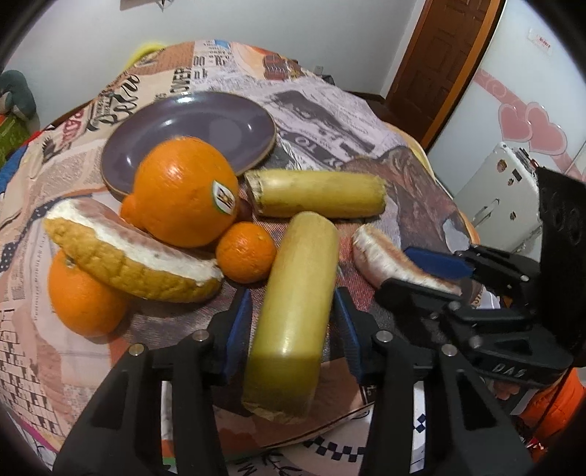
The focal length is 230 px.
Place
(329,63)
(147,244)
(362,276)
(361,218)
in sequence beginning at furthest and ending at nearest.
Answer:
1. (329,63)
2. (361,218)
3. (362,276)
4. (147,244)

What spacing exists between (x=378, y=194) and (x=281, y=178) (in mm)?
78

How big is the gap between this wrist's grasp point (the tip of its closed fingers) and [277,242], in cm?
4.1

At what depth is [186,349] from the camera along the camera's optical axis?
6.6 cm

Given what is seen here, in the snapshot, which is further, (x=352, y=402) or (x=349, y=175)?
(x=349, y=175)

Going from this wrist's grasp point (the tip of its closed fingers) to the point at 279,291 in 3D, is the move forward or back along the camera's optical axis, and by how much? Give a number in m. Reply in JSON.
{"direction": "back", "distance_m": 0.027}

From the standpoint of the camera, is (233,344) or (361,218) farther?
(361,218)

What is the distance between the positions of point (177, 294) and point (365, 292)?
11.6 cm

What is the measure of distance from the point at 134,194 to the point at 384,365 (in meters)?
0.14

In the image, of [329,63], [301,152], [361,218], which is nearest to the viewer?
[361,218]

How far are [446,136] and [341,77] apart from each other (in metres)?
1.13

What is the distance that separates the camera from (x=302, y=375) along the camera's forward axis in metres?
0.08

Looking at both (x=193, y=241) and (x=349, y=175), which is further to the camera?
(x=349, y=175)

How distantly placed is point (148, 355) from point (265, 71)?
1.778ft

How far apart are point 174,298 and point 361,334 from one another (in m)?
0.09

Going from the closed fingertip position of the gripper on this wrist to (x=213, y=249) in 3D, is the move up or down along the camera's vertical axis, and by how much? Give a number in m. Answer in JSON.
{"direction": "up", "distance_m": 0.027}

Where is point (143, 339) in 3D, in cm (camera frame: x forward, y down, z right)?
(9.8, 5.9, -8.7)

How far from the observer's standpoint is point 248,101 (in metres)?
0.24

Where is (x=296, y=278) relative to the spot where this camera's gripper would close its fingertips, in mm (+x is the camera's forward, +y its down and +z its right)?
(-25, -15, 1)

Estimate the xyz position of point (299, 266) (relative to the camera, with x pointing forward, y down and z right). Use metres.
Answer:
(0.109, 0.015, 0.003)

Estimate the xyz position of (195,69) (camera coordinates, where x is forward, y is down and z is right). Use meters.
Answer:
(0.387, -0.397, -0.235)

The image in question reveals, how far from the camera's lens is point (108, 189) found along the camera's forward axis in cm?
15.5

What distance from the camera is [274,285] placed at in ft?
0.35

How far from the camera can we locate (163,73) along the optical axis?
1.166ft

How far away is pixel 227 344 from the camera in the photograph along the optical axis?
75mm

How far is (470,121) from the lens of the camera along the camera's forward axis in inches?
32.31

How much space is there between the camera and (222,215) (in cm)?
11.5
